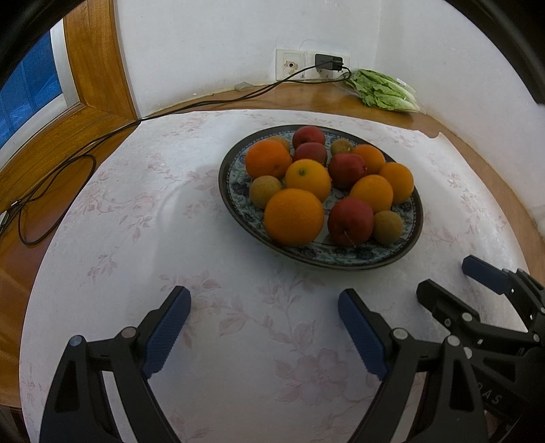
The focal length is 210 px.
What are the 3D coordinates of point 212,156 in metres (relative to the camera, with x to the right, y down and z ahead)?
(-0.053, -0.080, 0.206)

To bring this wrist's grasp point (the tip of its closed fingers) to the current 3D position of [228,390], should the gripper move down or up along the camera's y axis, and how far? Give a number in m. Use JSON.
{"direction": "down", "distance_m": 0.048}

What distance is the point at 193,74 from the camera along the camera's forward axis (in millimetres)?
323

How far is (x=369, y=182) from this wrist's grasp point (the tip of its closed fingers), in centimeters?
10.4

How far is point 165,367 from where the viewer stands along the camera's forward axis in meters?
0.090

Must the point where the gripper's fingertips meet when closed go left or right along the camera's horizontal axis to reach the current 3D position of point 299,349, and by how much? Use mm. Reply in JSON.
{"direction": "right", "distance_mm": 20}

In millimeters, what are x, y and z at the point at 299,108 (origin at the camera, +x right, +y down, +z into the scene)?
(64, -216, 313)

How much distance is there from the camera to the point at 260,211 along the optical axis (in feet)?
0.484

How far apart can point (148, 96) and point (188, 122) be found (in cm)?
15.9

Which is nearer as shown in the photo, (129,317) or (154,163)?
(129,317)

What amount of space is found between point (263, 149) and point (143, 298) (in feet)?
0.443

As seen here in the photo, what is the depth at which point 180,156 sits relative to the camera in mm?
210

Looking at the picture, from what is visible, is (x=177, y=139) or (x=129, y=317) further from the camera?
(x=177, y=139)

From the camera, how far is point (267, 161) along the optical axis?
0.481 feet

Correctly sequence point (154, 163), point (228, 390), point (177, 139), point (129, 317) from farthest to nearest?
point (177, 139), point (154, 163), point (129, 317), point (228, 390)

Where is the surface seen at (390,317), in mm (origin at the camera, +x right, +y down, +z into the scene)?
(82, 55, 108)

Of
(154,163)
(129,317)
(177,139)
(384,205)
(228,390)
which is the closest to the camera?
(228,390)

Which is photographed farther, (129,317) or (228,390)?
(129,317)

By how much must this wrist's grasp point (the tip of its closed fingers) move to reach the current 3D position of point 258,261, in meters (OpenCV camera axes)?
(-0.003, -0.016, 0.002)

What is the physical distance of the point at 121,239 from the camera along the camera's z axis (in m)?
0.141

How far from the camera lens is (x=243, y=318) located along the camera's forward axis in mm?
111

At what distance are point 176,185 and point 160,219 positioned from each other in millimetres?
42

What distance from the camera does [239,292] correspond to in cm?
12.0

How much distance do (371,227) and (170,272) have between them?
133 mm

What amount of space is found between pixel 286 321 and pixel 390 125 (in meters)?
0.388

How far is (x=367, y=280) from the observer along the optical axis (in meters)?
0.124

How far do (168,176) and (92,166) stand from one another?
0.177 metres
